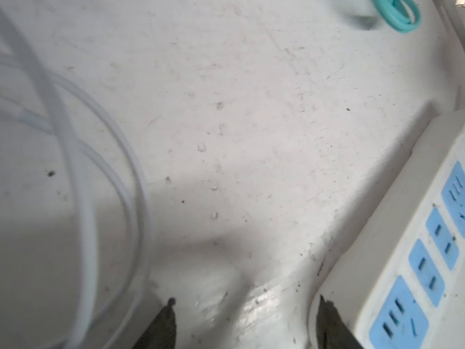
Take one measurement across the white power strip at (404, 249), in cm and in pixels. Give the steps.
Physical size ≈ 6.0 cm
Edge pixels: (361, 233), (458, 270)
Apparent size = √((458 - 361)² + (270 - 233)²) = 104 px
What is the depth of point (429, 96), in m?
0.205
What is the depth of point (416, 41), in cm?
20.6
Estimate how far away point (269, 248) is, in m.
0.121
